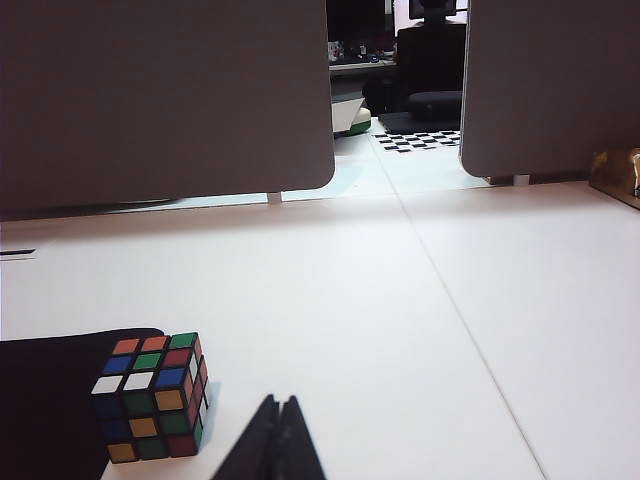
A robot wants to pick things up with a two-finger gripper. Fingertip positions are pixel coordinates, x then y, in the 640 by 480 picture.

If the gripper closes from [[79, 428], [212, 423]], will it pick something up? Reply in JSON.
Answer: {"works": true}

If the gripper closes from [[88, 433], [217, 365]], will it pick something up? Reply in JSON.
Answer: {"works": true}

